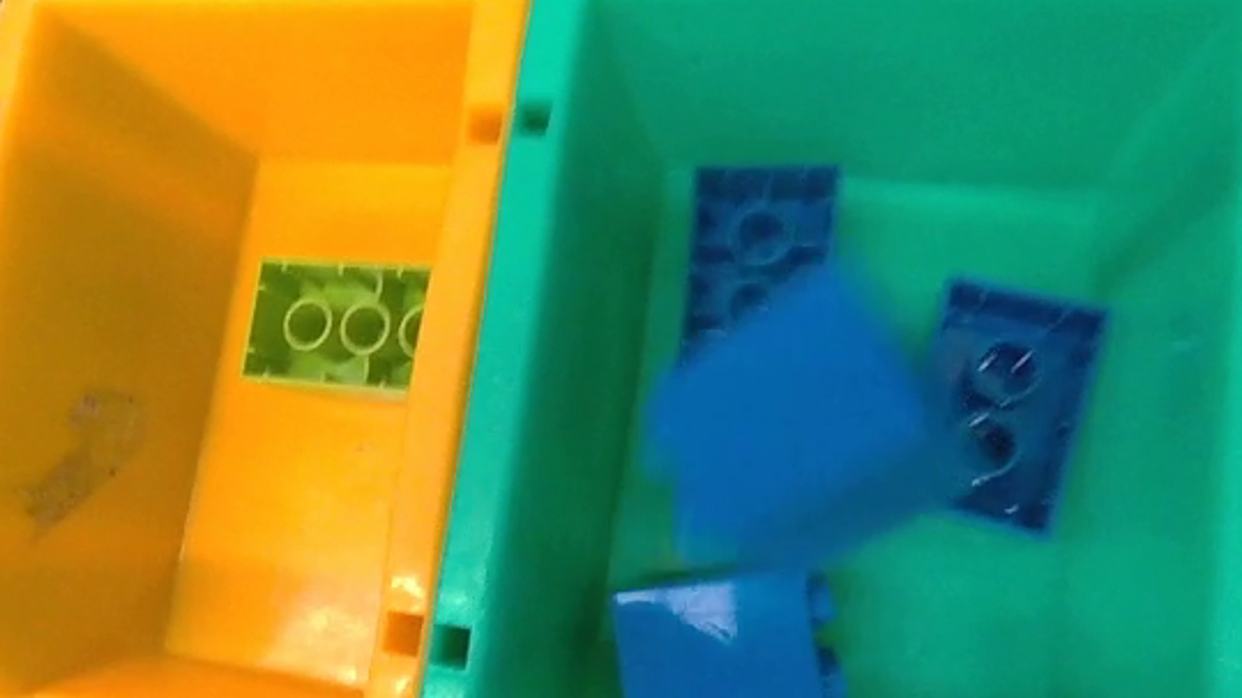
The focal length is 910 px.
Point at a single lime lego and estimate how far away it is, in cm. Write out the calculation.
Location: (337, 325)
Opposite edges: (330, 385), (340, 261)
Apparent span = √((340 - 330)² + (385 - 261)²) = 124 px
True span ≈ 3.1 cm
Depth = focal length · true span / apparent span = 910 · 3.1 / 124 = 22.8 cm
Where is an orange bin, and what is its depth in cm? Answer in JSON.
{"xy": [81, 236], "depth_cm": 20.6}
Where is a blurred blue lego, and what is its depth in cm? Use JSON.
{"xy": [798, 431], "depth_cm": 17.1}
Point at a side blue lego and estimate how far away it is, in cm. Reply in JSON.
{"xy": [1026, 399], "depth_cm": 18.0}
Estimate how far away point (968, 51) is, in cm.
15.6
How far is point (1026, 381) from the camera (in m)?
0.180
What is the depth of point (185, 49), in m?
0.197
